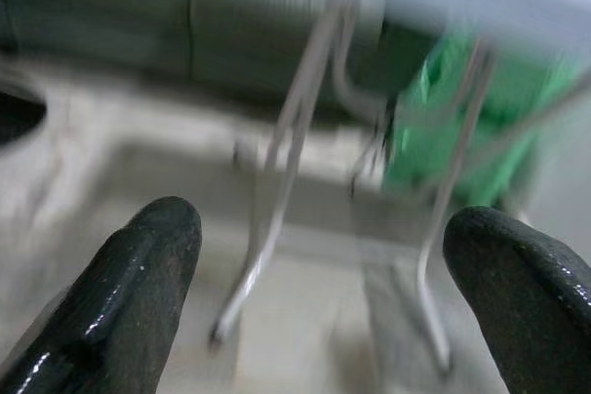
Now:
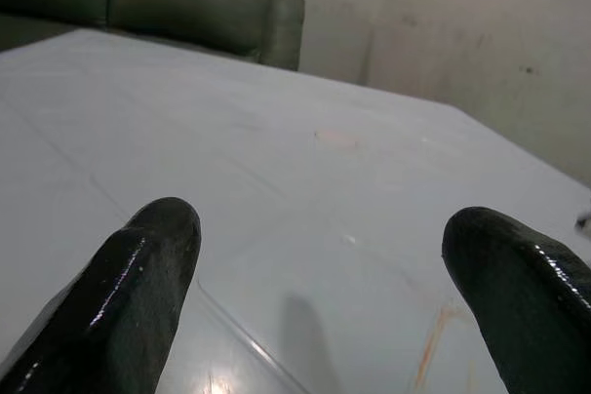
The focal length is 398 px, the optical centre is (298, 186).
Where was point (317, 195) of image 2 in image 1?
out of view
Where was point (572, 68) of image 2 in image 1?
out of view
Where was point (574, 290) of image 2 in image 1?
on the gripper
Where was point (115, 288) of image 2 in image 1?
on the gripper
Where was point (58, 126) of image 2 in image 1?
out of view
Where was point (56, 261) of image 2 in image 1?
out of view
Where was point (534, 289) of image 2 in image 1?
on the gripper
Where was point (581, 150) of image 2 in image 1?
out of view
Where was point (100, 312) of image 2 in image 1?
on the gripper
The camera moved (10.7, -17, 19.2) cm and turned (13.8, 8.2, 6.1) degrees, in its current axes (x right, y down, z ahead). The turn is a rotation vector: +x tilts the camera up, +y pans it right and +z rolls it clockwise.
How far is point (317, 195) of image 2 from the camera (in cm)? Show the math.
Same point in image 1: out of view, so can't triangulate
Estimated depth ≈ 31.2 cm
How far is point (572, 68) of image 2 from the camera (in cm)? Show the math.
Same point in image 1: out of view, so can't triangulate
Estimated depth ≈ 85.9 cm
